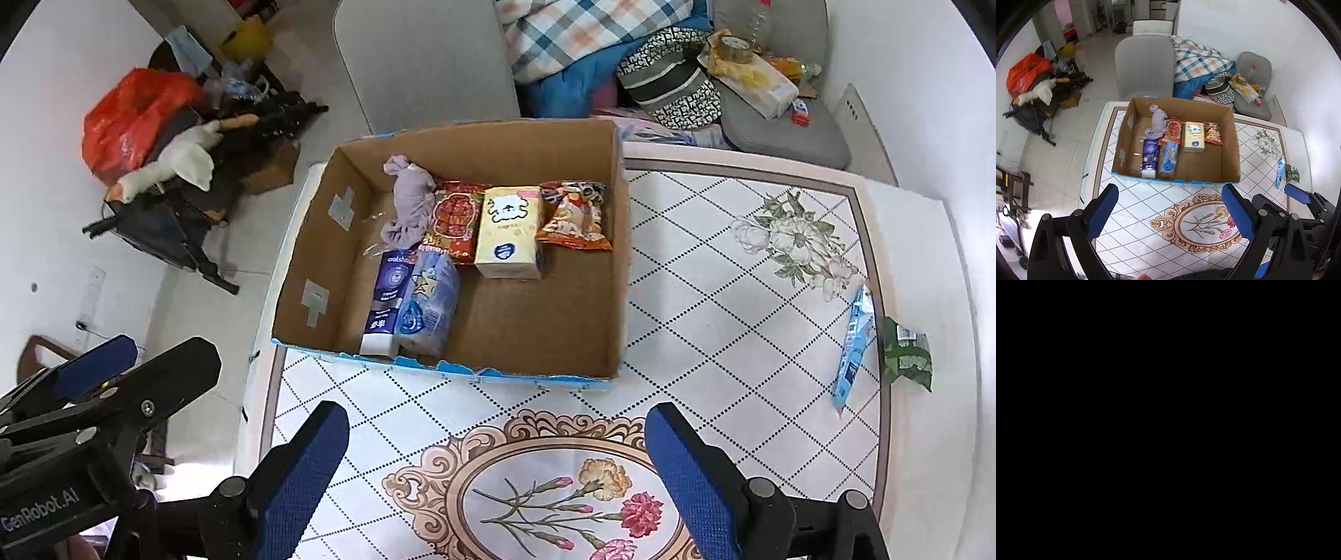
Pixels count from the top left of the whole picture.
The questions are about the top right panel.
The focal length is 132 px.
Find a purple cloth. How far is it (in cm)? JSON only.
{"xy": [1157, 123], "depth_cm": 40.7}
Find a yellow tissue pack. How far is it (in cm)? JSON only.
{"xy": [1193, 137], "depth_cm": 39.8}
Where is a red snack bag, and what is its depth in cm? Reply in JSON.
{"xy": [1174, 131], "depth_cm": 42.7}
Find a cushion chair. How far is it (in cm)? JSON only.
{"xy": [1259, 109], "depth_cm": 90.5}
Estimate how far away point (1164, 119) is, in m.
0.41
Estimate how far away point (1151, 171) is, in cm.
36.8
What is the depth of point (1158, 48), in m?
0.59
